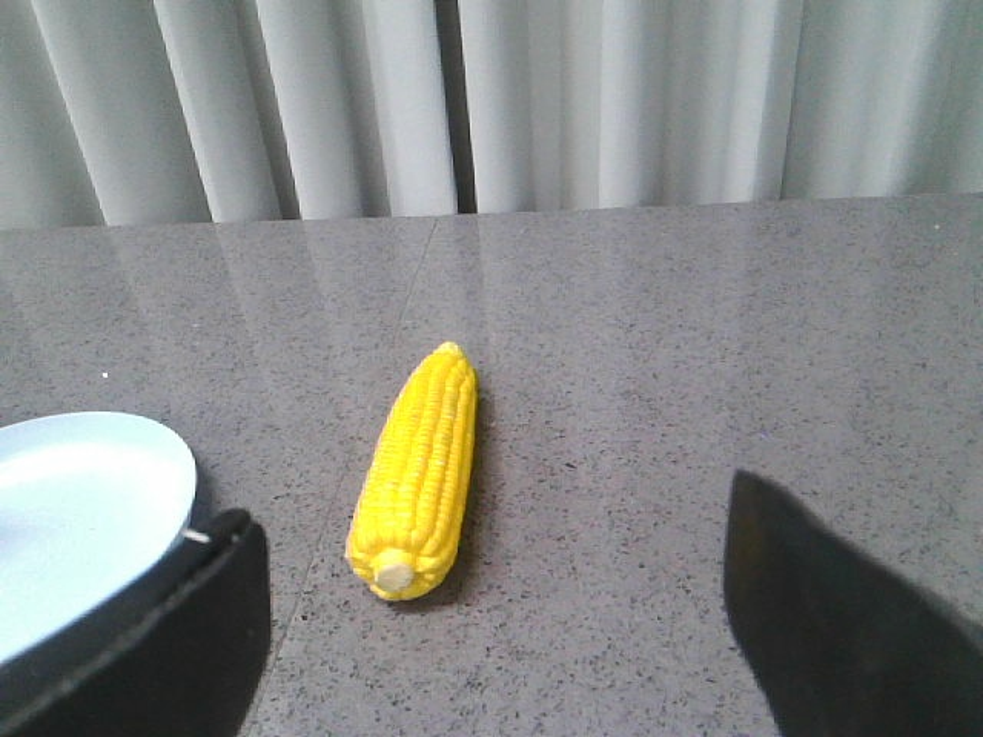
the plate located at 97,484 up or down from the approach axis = Down.
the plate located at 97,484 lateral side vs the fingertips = Left.
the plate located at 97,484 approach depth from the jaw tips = 26 cm.
